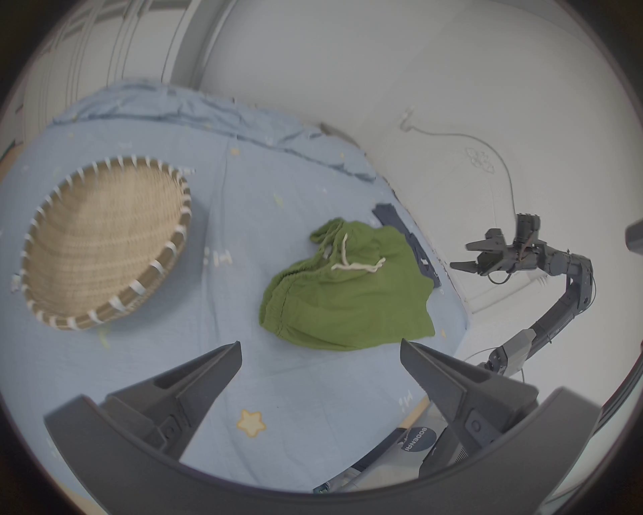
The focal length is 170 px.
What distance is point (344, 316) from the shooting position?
30.8 centimetres

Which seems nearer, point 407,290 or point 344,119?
point 407,290

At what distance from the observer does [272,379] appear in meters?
0.201

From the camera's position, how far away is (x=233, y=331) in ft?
0.694

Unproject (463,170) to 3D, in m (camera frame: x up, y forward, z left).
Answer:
(0.502, 0.762, -0.815)

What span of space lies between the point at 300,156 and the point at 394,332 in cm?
70.4

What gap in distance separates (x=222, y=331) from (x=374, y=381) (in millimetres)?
277

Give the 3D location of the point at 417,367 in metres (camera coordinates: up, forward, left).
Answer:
(-0.056, 0.073, -0.049)

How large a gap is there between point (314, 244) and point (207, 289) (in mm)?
242

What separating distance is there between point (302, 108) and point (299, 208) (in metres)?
1.461

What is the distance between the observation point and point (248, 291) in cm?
25.6

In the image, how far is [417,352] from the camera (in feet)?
0.247

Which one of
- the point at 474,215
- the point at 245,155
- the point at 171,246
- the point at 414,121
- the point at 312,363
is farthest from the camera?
the point at 414,121

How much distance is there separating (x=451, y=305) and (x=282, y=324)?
77.0 cm

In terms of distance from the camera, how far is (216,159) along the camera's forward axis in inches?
15.09

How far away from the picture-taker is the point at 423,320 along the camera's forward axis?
455mm

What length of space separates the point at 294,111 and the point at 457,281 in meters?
1.809

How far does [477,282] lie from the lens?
72.3 cm

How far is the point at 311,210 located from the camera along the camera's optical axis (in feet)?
1.543

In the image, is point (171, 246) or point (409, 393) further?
point (409, 393)

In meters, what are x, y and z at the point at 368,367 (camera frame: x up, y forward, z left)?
(-0.204, 0.286, -0.086)

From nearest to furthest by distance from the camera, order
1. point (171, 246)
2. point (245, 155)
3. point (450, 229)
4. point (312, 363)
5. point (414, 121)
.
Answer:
point (171, 246), point (312, 363), point (245, 155), point (450, 229), point (414, 121)

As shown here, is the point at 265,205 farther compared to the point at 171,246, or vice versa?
the point at 265,205
